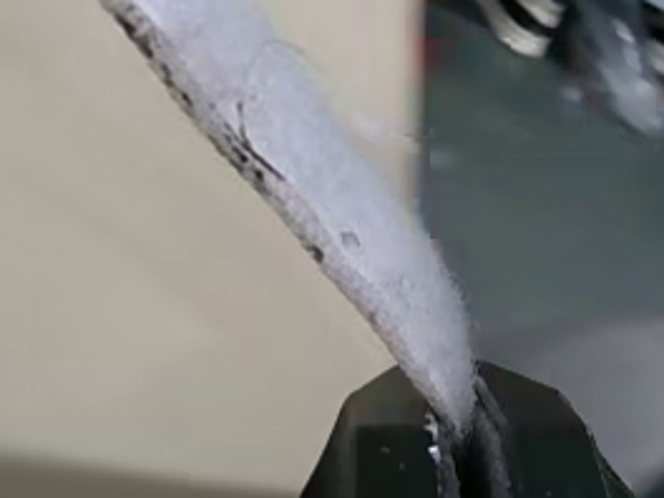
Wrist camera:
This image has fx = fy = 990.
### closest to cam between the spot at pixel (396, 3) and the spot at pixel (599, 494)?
the spot at pixel (599, 494)

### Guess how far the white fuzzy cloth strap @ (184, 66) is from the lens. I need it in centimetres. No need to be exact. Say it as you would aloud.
seven centimetres

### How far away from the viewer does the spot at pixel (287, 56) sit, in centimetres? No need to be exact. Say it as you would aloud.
eight centimetres

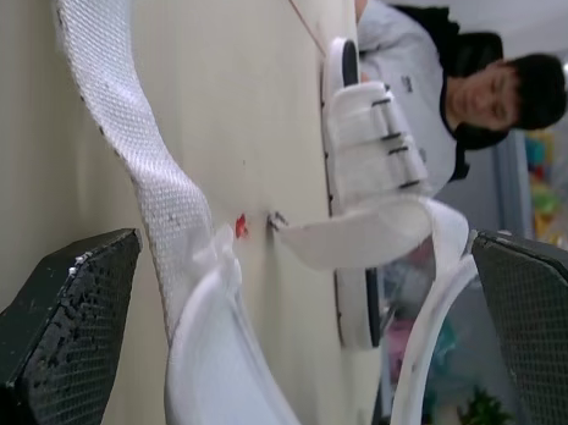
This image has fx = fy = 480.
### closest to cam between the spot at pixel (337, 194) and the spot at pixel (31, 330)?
the spot at pixel (31, 330)

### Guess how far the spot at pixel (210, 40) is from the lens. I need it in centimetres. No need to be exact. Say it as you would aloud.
sixteen centimetres

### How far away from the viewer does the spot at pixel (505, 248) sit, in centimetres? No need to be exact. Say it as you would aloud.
nine centimetres

